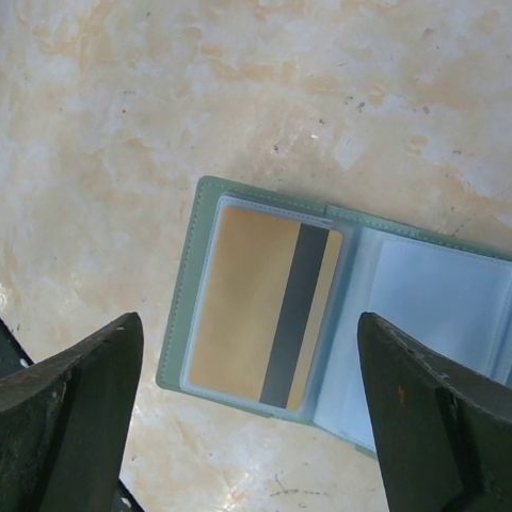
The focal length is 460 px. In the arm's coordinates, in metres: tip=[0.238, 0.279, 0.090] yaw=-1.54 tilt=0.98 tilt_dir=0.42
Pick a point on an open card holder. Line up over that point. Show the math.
Open card holder: pixel (449, 304)
Going straight down, the gripper lands at: (323, 306)
Gap right in the picture ≈ 0.052 m
Gap up in the picture ≈ 0.003 m
Picture right, in the arm's axes = (cos(yaw), sin(yaw)) = (cos(-1.54), sin(-1.54)) = (0.031, -1.000)
Picture up, in the arm's axes = (-sin(yaw), cos(yaw)) = (1.000, 0.031)
Move = gap right * picture right + gap up * picture up = 0.052 * (0.031, -1.000) + 0.003 * (1.000, 0.031) = (0.005, -0.052) m
Target = tip + move = (0.238, 0.279) + (0.005, -0.052) = (0.243, 0.227) m
Length of the move = sqrt(0.005^2 + (-0.052)^2) = 0.052 m
Lined up before the move (within 0.02 m)? 0.052 >= 0.02, so no
